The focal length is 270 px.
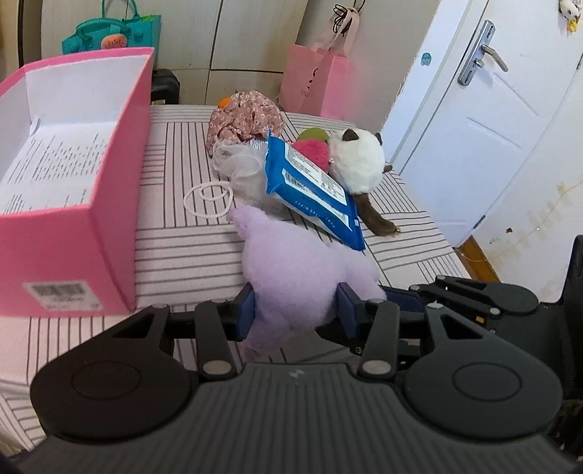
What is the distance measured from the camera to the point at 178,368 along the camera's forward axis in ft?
0.179

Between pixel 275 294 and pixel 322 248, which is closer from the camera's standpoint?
pixel 275 294

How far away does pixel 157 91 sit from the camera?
71.2 cm

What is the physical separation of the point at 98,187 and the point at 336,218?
20.2 cm

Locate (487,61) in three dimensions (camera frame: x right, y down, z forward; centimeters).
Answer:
(55.0, -46.8, 52.2)

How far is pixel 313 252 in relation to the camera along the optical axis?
0.157 meters

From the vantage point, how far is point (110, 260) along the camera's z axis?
0.116 metres

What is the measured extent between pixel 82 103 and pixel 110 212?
28.0 cm

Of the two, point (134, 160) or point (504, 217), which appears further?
point (504, 217)

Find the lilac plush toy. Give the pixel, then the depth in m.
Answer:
(299, 270), 0.145 m

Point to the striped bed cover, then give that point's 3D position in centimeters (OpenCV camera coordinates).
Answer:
(182, 248), at (-9.5, 1.9, 21.6)

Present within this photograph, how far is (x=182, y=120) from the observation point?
35.1 centimetres

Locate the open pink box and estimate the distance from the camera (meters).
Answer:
(73,182), 0.216 meters

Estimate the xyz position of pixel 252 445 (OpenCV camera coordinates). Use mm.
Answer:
(-7, 38, 35)

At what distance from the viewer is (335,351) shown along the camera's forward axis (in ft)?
0.631

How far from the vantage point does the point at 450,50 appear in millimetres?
494

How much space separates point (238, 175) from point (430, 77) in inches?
23.50

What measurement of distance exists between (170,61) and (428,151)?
0.975 m

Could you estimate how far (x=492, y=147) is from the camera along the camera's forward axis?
0.812 m

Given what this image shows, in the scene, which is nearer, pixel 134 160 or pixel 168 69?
pixel 134 160
